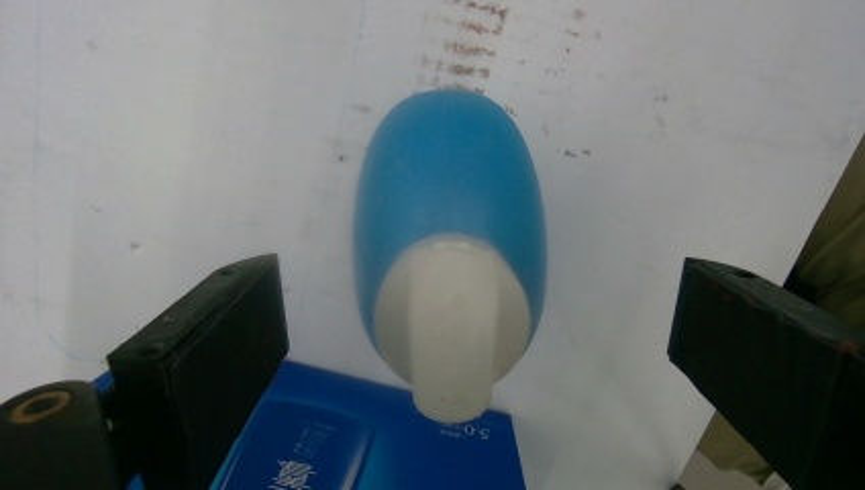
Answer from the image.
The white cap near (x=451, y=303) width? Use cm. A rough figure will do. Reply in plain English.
My estimate is 3 cm.
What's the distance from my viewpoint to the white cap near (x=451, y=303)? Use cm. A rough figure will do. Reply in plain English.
Around 9 cm.
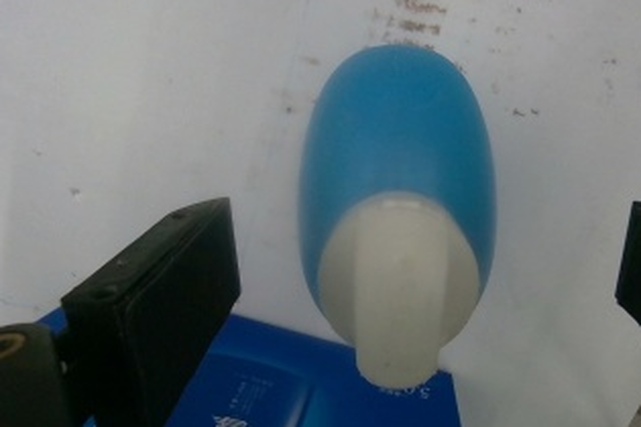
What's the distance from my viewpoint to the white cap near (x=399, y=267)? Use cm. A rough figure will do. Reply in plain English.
Around 8 cm.
